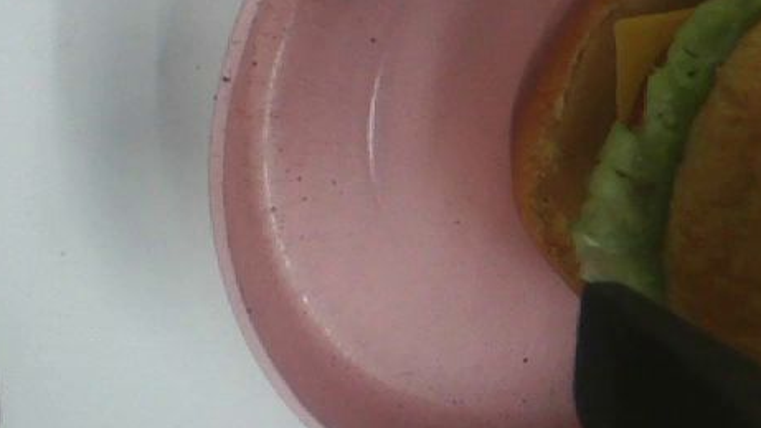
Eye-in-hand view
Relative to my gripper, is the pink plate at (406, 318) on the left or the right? right
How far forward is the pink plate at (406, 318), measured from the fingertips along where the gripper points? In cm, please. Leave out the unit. 8.3
